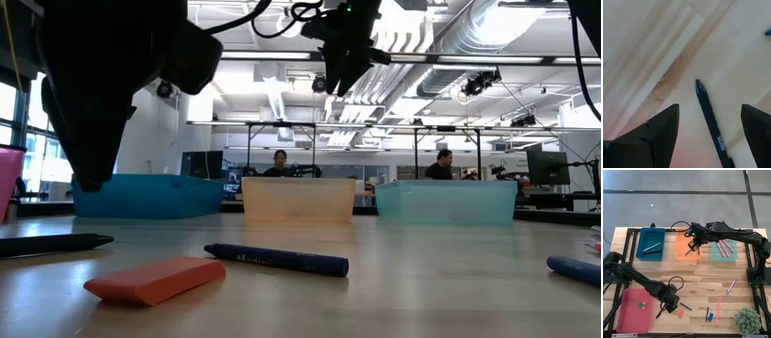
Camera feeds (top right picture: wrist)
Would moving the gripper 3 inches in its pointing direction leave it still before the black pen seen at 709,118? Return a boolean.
False
